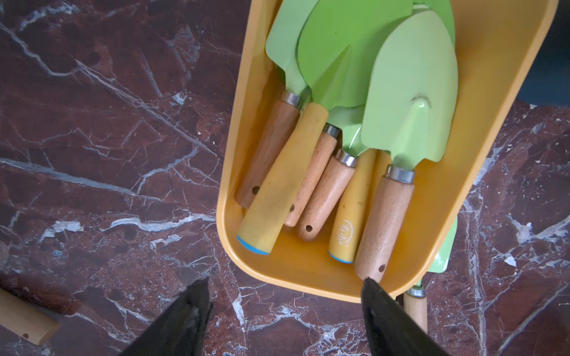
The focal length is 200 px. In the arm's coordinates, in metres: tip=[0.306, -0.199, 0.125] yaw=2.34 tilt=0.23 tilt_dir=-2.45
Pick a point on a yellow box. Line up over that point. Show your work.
Yellow box: at (501, 30)
Spot straight below the gripper: (282, 233)
Offset right in the picture ≈ 0.142 m
Offset up in the picture ≈ 0.126 m
Picture right, in the arm's axes = (cos(yaw), sin(yaw)) = (cos(2.34), sin(2.34)) = (-0.696, 0.718)
Picture up, in the arm's axes = (-sin(yaw), cos(yaw)) = (-0.718, -0.696)
Move = offset right × picture right + offset up × picture up = 0.142 × (-0.696, 0.718) + 0.126 × (-0.718, -0.696) = (-0.189, 0.014) m
Goal = tip + move = (0.306, -0.199) + (-0.189, 0.014) = (0.117, -0.185) m
Distance to move = √((-0.189)² + 0.014²) = 0.190 m
Lined up before the move (within 0.02 m)? 0.190 ≥ 0.02, so no
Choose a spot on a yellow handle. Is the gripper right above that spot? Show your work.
Yellow handle: at (351, 211)
Spot straight below the gripper: (282, 233)
Offset right in the picture ≈ 0.057 m
Offset up in the picture ≈ 0.004 m
Picture right, in the arm's axes = (cos(yaw), sin(yaw)) = (cos(2.34), sin(2.34)) = (-0.696, 0.718)
Picture up, in the arm's axes = (-sin(yaw), cos(yaw)) = (-0.718, -0.696)
Move = offset right × picture right + offset up × picture up = 0.057 × (-0.696, 0.718) + 0.004 × (-0.718, -0.696) = (-0.043, 0.038) m
Goal = tip + move = (0.306, -0.199) + (-0.043, 0.038) = (0.263, -0.161) m
Distance to move = √((-0.043)² + 0.038²) = 0.057 m
Lined up (within 0.02 m)? 0.057 ≥ 0.02, so no
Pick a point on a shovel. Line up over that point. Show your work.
Shovel: at (412, 92)
Spot straight below the gripper: (282, 233)
Offset right in the picture ≈ 0.090 m
Offset up in the picture ≈ 0.092 m
Picture right, in the arm's axes = (cos(yaw), sin(yaw)) = (cos(2.34), sin(2.34)) = (-0.696, 0.718)
Picture up, in the arm's axes = (-sin(yaw), cos(yaw)) = (-0.718, -0.696)
Move = offset right × picture right + offset up × picture up = 0.090 × (-0.696, 0.718) + 0.092 × (-0.718, -0.696) = (-0.129, 0.001) m
Goal = tip + move = (0.306, -0.199) + (-0.129, 0.001) = (0.177, -0.198) m
Distance to move = √((-0.129)² + 0.001²) = 0.129 m
Lined up before the move (within 0.02 m)? 0.129 ≥ 0.02, so no
